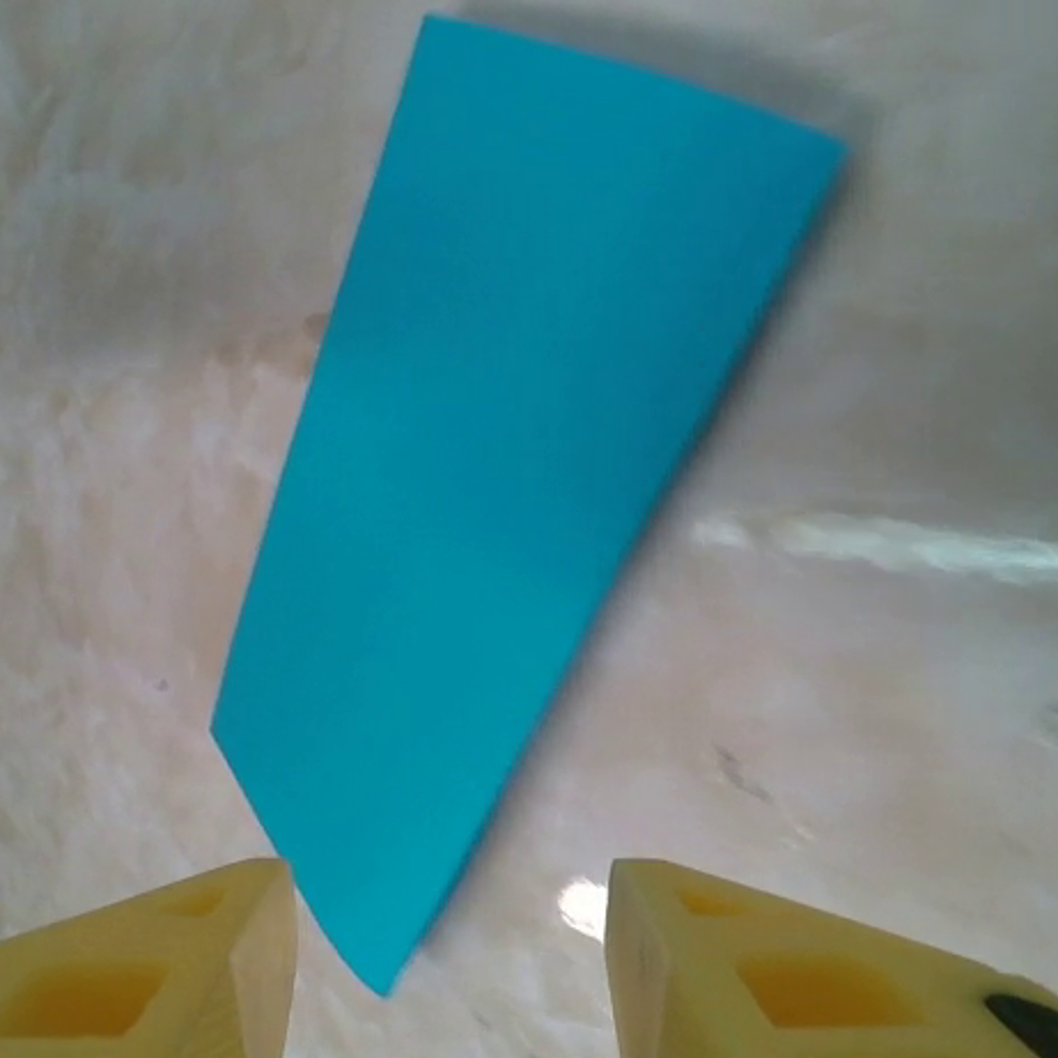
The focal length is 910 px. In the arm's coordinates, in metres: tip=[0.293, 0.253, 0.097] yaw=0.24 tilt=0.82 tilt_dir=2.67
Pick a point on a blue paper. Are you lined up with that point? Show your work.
Blue paper: at (581, 228)
Spot straight below the gripper: (755, 777)
Offset right in the picture: about -0.030 m
Offset up in the picture: about 0.105 m
Picture right, in the arm's axes = (cos(yaw), sin(yaw)) = (cos(0.24), sin(0.24)) = (0.971, 0.238)
Picture up, in the arm's axes = (-sin(yaw), cos(yaw)) = (-0.238, 0.971)
Move = offset right * picture right + offset up * picture up = -0.030 * (0.971, 0.238) + 0.105 * (-0.238, 0.971) = (-0.054, 0.095) m
New position = tip + move = (0.293, 0.253) + (-0.054, 0.095) = (0.239, 0.348) m
Distance to move = sqrt((-0.054)^2 + 0.095^2) = 0.109 m
Lined up (within 0.02 m)? 0.109 >= 0.02, so no
